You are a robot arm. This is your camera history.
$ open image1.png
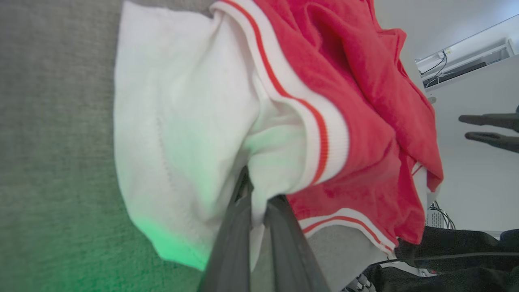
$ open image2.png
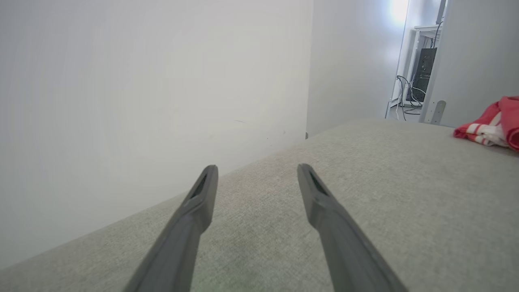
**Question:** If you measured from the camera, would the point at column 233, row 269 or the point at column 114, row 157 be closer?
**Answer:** the point at column 233, row 269

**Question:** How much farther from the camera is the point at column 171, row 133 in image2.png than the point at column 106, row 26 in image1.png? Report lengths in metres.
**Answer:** 0.252 meters

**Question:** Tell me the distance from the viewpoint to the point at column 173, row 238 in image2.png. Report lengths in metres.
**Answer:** roughly 0.064 meters

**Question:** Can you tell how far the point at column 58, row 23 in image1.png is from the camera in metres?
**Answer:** roughly 0.080 meters

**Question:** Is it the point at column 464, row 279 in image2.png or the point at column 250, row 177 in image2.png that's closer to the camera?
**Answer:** the point at column 464, row 279 in image2.png

